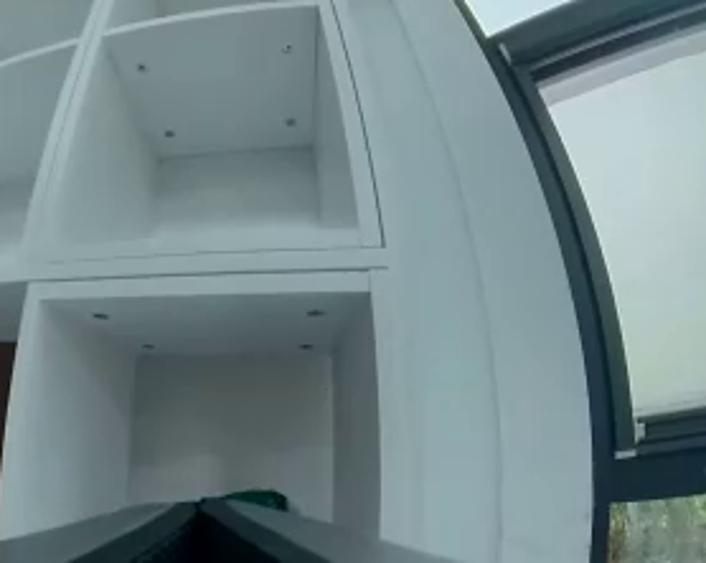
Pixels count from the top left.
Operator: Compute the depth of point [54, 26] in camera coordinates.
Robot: Roughly 52.5cm from the viewpoint.
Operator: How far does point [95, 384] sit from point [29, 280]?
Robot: Around 13.2cm, point to point.
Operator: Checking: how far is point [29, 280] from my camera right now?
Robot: Around 23.0cm.
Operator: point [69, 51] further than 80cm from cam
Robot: no
